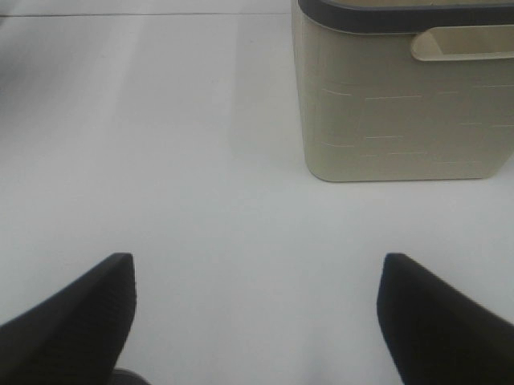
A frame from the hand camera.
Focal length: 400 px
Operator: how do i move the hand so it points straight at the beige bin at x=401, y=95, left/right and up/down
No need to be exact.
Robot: right 114 millimetres; up 22 millimetres
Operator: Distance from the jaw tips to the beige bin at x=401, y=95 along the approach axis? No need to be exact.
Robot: approximately 205 millimetres
